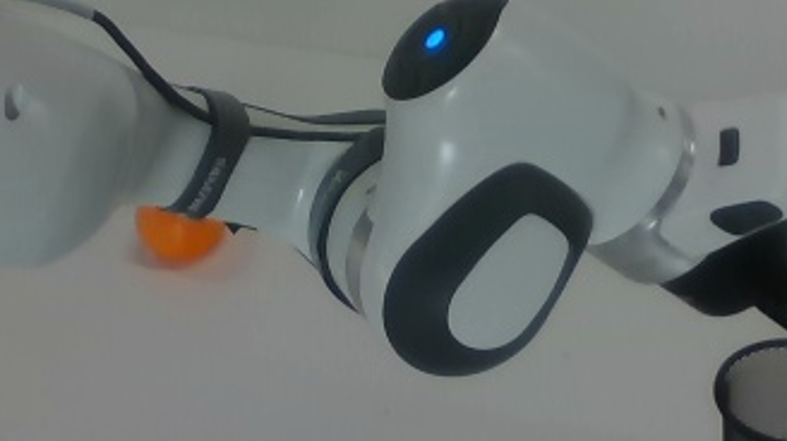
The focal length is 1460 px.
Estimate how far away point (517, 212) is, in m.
0.66
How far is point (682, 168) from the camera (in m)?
0.71
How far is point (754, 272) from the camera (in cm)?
74.7
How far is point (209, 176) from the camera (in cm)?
73.0
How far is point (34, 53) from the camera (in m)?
0.58
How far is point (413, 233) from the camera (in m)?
0.67
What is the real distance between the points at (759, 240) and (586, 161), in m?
0.12
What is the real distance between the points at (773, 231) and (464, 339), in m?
0.19
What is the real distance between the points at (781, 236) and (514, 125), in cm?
18.3
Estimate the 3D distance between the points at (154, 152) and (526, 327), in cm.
19.6
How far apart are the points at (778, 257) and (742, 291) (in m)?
0.03
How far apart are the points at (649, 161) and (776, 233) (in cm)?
10.1
